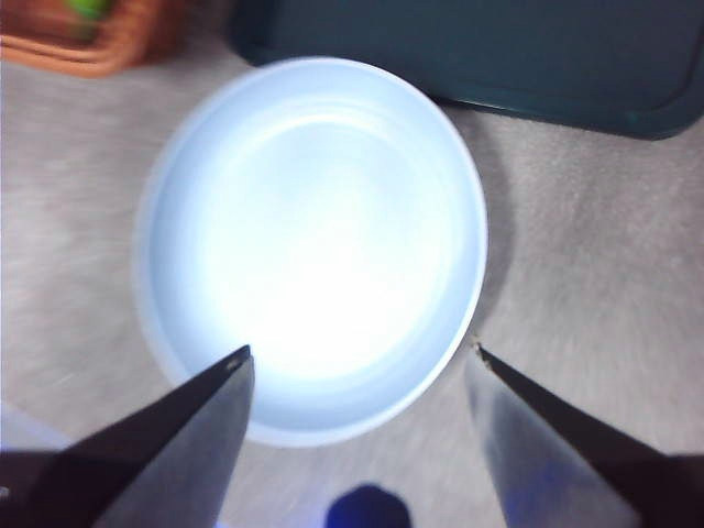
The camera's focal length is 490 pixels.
What's the depth of the blue plate at [320, 219] in this frame?
282 millimetres

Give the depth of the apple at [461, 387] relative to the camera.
can't see any apple

Based on this photo, what's the distance between the point at [348, 63] and the point at [17, 194]?
267 millimetres

